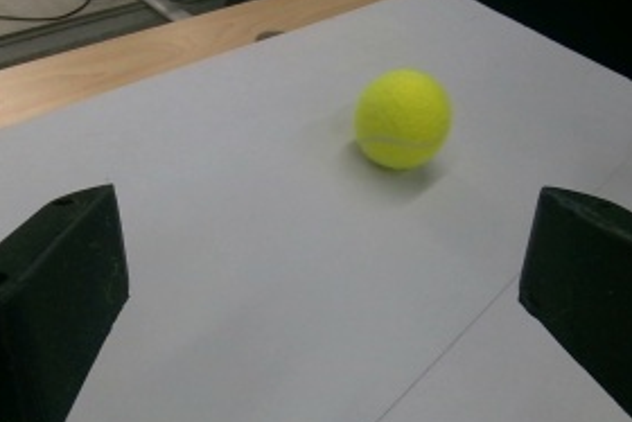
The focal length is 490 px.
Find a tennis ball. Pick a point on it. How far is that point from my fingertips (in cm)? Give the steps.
Where the fingertips would meet: pixel (314, 233), depth ≈ 10.8 cm
Tennis ball: pixel (402, 118), depth ≈ 31.1 cm
Forward = object depth − fingertip depth = 31.1 − 10.8 = 20.3 cm
Right of the fingertips ≈ 6.5 cm
Down from the fingertips ≈ -8.2 cm
Straight-line distance = √(forward² + right² + down²) = √(20.3² + 6.5² + (-8.2)²) = 22.8 cm
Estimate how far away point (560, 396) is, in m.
0.255
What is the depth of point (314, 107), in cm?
39.1
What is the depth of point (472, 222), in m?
0.331
